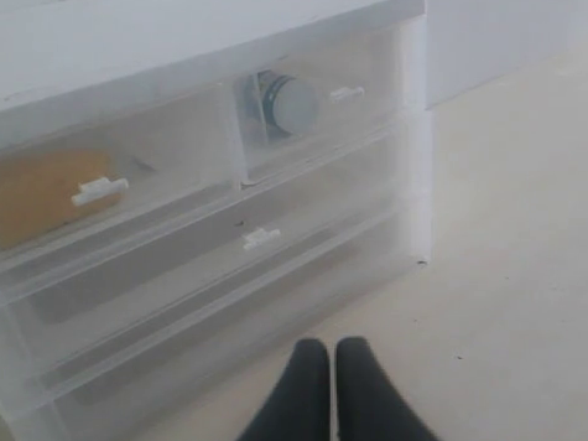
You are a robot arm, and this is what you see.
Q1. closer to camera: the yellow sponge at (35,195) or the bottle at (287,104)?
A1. yellow sponge

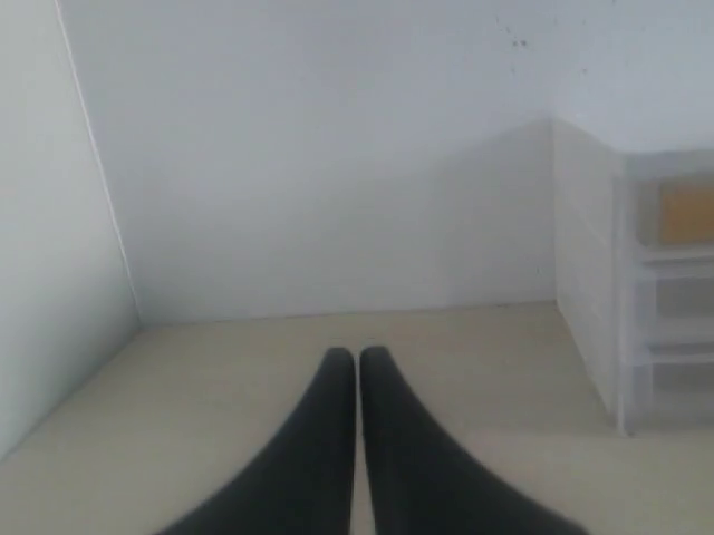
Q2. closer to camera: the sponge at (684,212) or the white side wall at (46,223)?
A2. sponge

